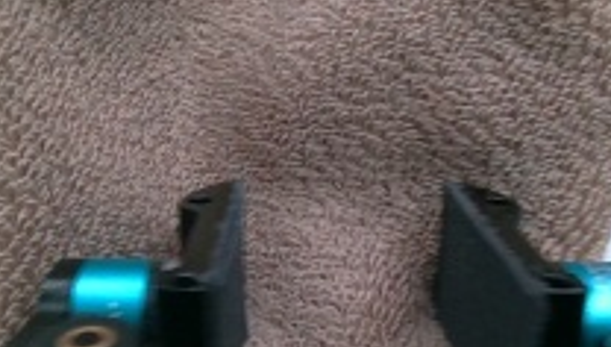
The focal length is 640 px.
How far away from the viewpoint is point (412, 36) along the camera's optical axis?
0.317 feet

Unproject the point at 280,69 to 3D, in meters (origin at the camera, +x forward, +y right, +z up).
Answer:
(0.099, -0.004, 0.016)

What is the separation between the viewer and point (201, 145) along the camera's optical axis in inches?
3.95

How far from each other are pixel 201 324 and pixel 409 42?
0.052 meters

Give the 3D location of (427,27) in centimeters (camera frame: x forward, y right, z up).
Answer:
(9.7, 1.8, 2.1)

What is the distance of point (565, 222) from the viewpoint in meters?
0.099

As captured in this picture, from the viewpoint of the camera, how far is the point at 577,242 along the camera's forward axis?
9.8 centimetres

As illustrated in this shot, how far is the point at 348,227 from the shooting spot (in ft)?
0.323

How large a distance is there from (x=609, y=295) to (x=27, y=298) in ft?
0.250

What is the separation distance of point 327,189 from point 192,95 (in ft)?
0.084

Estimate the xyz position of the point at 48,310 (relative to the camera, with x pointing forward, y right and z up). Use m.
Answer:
(0.079, -0.033, -0.017)

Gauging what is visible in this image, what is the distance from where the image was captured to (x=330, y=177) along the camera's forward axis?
100 millimetres

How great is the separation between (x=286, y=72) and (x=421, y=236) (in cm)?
3.3

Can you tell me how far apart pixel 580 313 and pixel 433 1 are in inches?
1.95

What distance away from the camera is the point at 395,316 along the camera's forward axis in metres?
0.093

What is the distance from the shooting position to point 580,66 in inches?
3.81

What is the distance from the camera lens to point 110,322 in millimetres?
73
